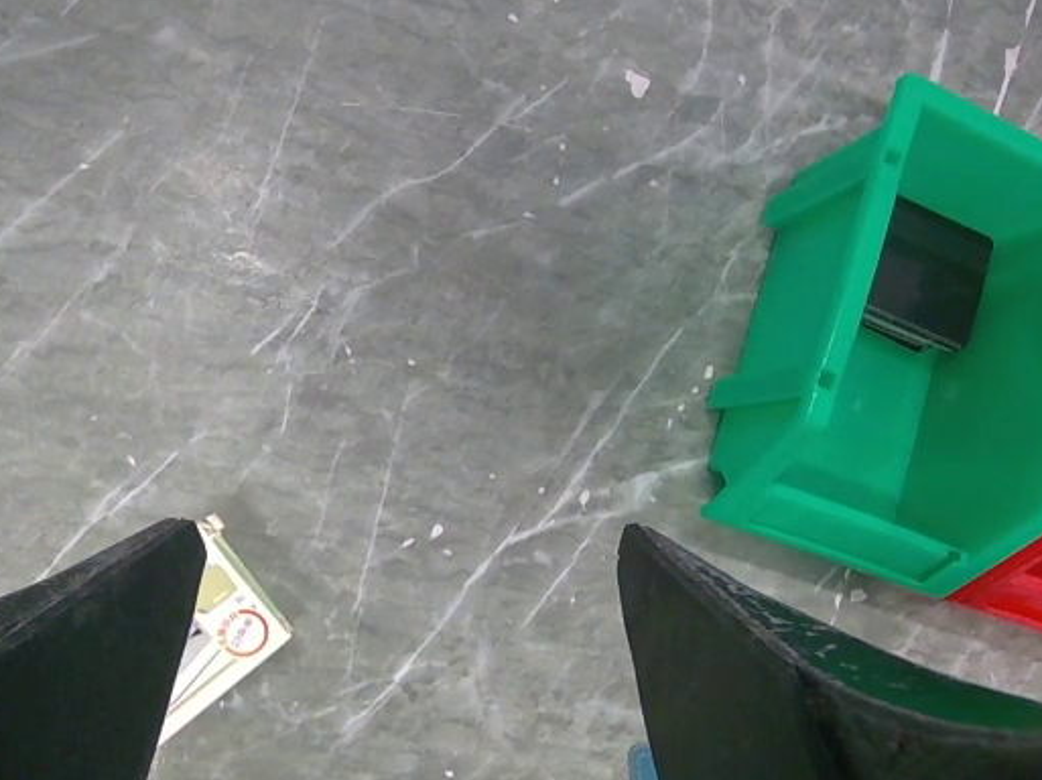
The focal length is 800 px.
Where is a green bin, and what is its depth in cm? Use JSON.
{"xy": [894, 460], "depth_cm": 37.8}
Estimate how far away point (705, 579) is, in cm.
12.0
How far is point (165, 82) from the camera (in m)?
0.322
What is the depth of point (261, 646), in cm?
28.9
